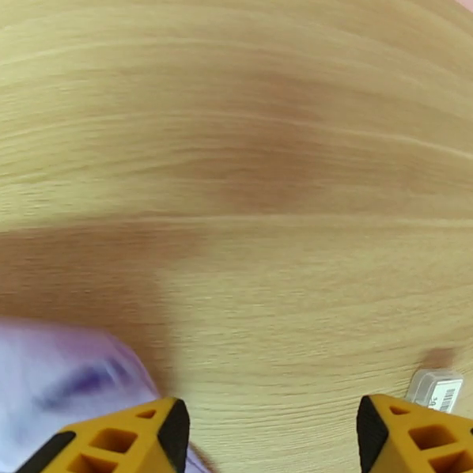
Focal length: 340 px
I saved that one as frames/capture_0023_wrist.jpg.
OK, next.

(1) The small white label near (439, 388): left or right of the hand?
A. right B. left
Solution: A
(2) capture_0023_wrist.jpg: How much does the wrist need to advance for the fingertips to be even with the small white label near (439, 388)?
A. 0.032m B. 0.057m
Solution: B
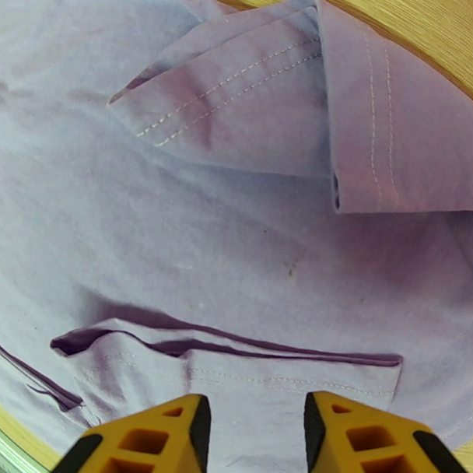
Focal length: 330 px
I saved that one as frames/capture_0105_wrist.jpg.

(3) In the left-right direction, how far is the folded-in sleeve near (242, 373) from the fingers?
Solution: 0.007m left.
